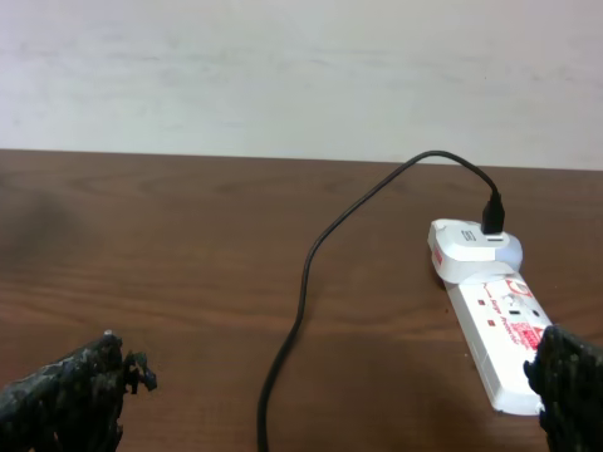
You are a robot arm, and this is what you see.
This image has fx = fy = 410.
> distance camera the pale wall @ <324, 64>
The camera is 55.0 centimetres from the pale wall @ <324, 64>.
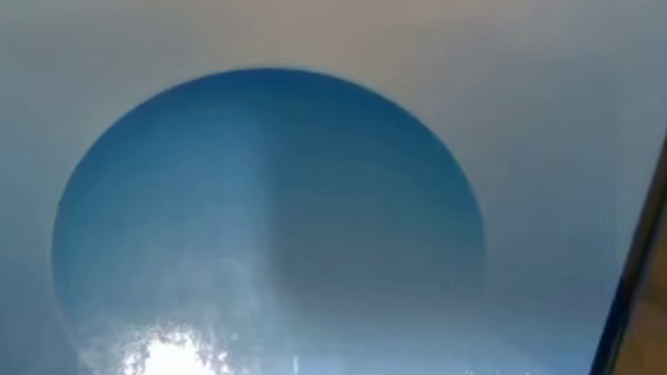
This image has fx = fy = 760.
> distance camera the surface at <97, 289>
The camera is 7.7 centimetres from the surface at <97, 289>.
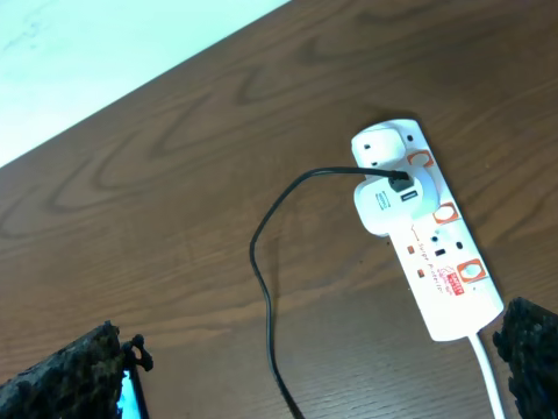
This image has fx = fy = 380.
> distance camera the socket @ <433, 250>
The camera is 33.1 centimetres from the socket @ <433, 250>.
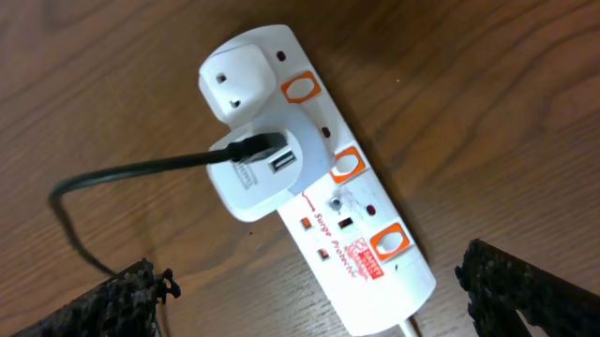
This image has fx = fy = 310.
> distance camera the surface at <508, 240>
The camera is 19.5 centimetres from the surface at <508, 240>.
